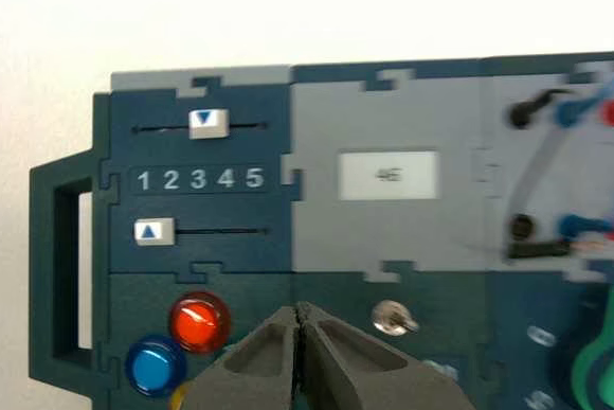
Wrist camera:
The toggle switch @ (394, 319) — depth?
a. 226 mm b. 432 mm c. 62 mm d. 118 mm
a
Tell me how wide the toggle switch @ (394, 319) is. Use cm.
2.0 cm.
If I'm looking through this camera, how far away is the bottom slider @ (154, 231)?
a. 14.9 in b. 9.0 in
b
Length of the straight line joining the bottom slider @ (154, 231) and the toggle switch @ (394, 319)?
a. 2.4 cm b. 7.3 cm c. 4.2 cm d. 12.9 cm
d
